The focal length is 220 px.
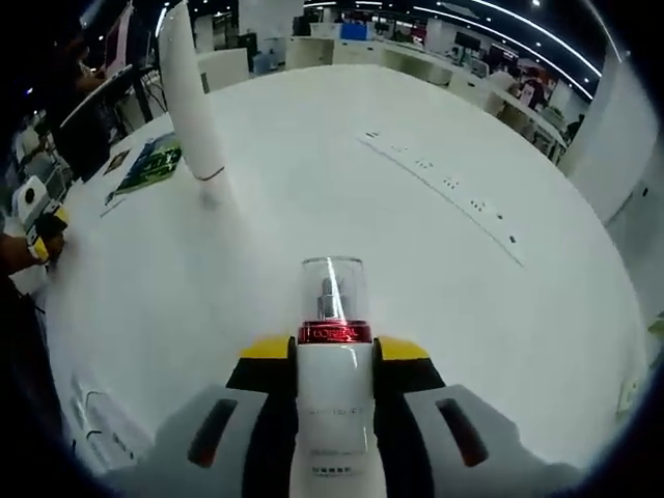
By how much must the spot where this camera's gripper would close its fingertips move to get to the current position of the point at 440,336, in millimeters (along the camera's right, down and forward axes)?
(64, 13, 8)

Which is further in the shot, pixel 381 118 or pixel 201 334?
pixel 381 118

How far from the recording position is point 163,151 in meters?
0.243

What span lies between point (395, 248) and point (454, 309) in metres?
0.070

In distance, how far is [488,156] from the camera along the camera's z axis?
30.0 cm

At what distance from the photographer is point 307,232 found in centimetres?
17.9

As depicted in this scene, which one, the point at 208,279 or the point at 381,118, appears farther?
the point at 381,118

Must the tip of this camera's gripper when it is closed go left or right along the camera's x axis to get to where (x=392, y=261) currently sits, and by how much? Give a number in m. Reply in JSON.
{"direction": "right", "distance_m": 0.033}

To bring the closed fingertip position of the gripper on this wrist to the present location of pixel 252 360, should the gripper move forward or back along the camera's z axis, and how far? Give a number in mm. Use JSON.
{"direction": "back", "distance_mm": 48}

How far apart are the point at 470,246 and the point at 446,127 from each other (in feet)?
0.945

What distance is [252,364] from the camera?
7.6cm

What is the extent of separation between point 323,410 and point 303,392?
0.040ft

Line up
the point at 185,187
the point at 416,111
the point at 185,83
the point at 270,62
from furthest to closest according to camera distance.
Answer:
1. the point at 270,62
2. the point at 416,111
3. the point at 185,187
4. the point at 185,83

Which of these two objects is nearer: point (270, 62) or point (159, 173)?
point (159, 173)

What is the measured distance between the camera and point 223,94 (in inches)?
15.17

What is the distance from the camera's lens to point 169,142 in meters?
0.259

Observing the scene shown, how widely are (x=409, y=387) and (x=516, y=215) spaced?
27.9cm

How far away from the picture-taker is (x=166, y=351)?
0.111 metres

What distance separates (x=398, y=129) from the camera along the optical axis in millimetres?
301

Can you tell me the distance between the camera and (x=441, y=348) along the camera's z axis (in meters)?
0.131

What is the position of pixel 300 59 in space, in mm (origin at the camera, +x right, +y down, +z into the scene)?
(-547, -2773, 2427)

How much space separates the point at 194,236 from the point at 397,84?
2.085 feet

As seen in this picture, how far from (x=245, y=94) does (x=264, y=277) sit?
440mm

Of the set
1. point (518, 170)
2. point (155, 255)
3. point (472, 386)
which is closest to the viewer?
point (472, 386)

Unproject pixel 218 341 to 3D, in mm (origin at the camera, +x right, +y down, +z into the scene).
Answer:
(-81, 68, 123)

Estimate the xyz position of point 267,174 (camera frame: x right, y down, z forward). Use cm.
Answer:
(-7.3, -7.2, 21.7)

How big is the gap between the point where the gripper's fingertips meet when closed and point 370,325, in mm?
17
